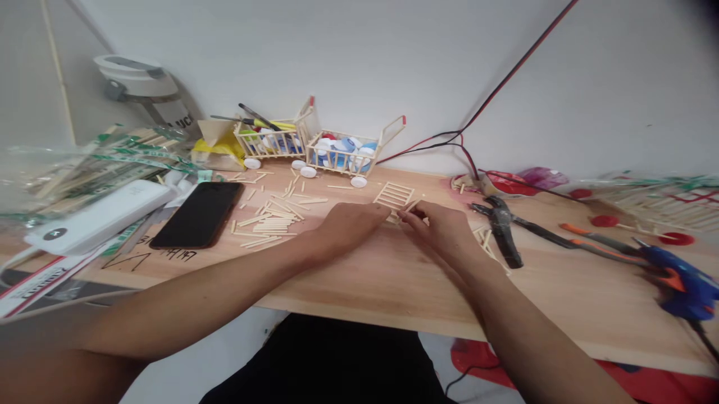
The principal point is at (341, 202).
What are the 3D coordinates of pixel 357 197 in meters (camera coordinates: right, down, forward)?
(0.032, -0.013, 0.354)

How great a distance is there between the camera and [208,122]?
1.015ft

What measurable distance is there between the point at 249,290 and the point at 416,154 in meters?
0.436

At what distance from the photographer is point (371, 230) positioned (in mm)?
243

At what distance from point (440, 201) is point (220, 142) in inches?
18.21

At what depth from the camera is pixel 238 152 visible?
0.374m

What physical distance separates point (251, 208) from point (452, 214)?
31.2 cm

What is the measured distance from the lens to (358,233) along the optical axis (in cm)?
23.1

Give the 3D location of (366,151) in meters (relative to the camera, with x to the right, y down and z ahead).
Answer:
(0.047, -0.128, 0.337)

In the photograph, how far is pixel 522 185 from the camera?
398mm

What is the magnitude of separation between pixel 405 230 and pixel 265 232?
0.233 metres

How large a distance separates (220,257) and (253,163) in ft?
0.795

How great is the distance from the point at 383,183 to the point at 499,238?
0.242 metres

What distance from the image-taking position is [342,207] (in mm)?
254

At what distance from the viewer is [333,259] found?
0.261 meters

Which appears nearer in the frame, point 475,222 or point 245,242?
point 245,242

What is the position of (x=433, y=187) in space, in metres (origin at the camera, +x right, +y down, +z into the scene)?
(0.212, -0.045, 0.407)

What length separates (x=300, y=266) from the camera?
207mm

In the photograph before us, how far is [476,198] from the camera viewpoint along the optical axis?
39.2 centimetres
